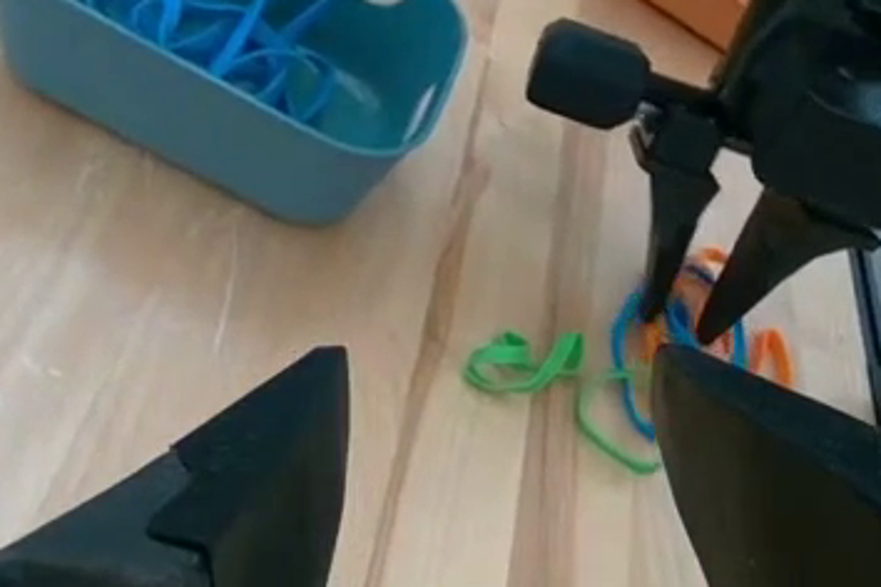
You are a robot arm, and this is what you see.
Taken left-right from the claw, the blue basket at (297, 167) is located 5.1 centimetres left.
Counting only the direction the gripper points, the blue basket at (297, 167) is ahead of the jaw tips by 15.8 centimetres.
